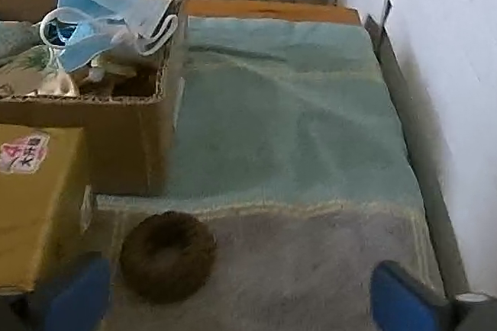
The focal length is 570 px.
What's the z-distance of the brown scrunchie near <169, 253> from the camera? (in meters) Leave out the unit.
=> 0.245
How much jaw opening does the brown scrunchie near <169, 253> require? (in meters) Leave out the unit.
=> 0.043
